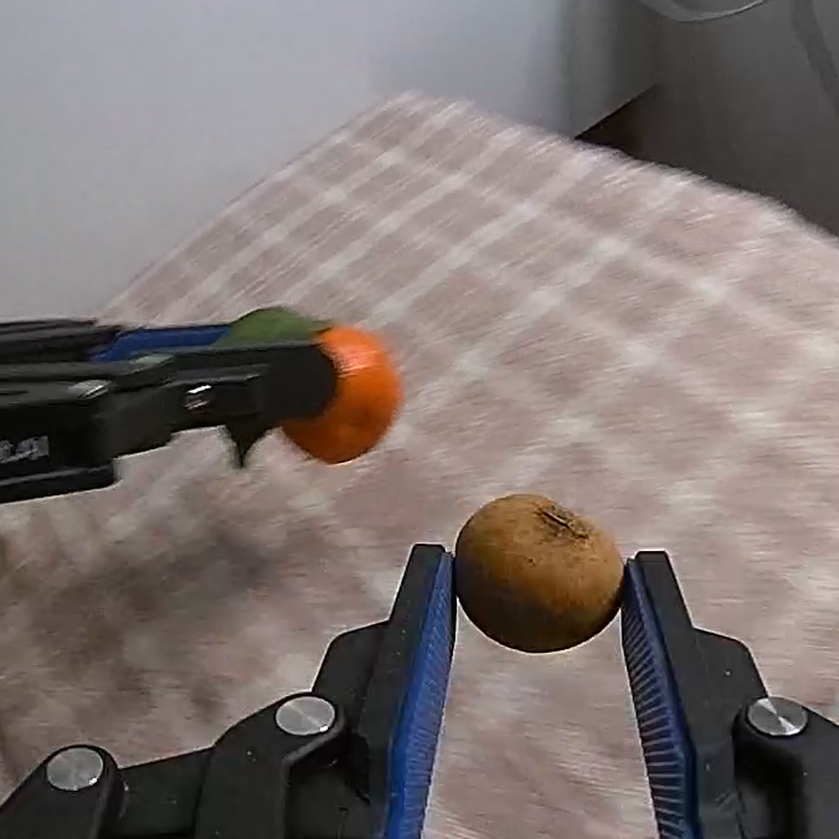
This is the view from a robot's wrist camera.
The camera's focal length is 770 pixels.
In reality, the brown kiwi is 26 millimetres wide.
